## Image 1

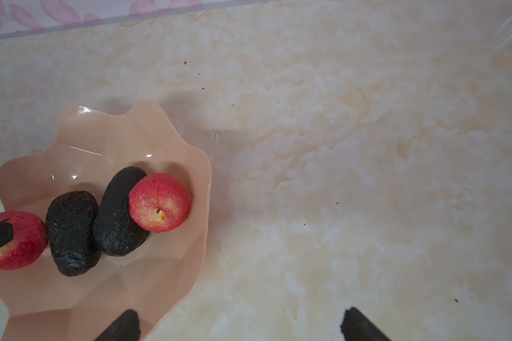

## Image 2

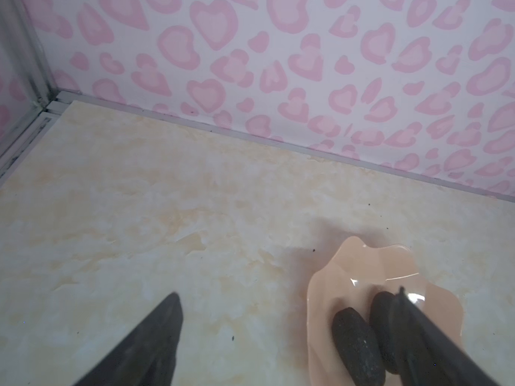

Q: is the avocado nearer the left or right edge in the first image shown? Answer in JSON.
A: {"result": "left"}
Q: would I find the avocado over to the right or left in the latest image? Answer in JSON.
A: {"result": "right"}
